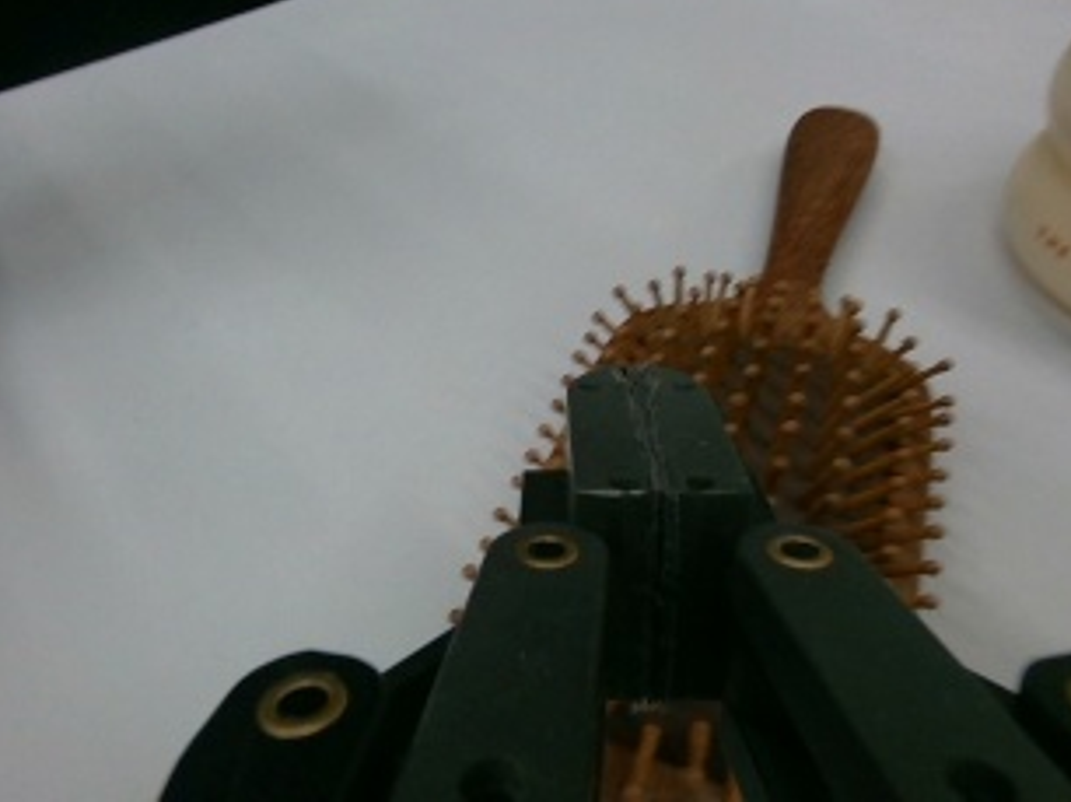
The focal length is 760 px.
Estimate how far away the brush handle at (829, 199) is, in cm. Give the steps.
Actual span ≈ 2.4 cm
Opposite edges: (781, 190), (857, 205)
Apparent span = √((857 - 781)² + (205 - 190)²) = 77 px
Distance = focal length · actual span / apparent span = 760 · 2.4 / 77 = 23.7 cm
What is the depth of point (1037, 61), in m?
0.311
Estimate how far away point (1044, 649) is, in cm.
15.5
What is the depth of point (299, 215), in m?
0.275
